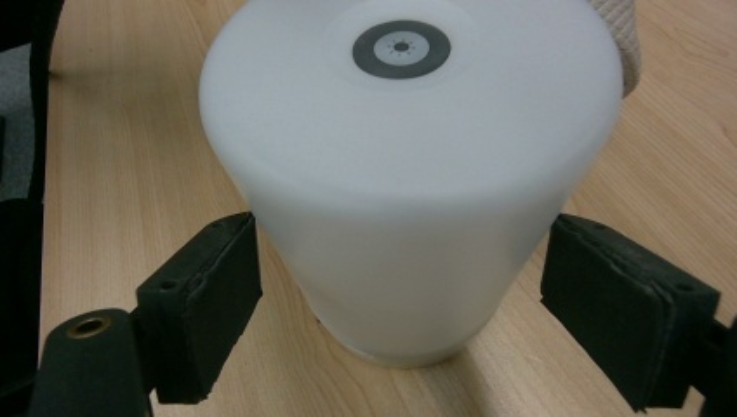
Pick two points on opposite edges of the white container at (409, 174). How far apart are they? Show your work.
Physical span ≈ 6.0 cm
Opposite edges: (235, 182), (576, 182)
Apparent span = 576 − 235 = 341 px
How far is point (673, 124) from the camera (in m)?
0.21
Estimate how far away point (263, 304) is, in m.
0.17
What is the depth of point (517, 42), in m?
0.07
